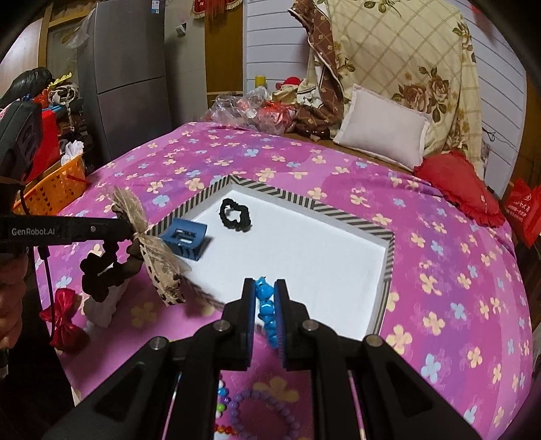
Now determine: the point at (211,153) or the point at (119,334), which is farther from the camera?
A. the point at (211,153)
B. the point at (119,334)
-> A. the point at (211,153)
Distance to the point at (159,115) exceeds distance to the point at (232,368) by how much?
A. 56.4cm
B. 113.8cm
C. 229.6cm
D. 28.0cm
-> B. 113.8cm
What distance separates the point at (138,131) from the camera?
A. 883.3cm
B. 223.4cm
C. 444.2cm
D. 112.3cm
-> D. 112.3cm
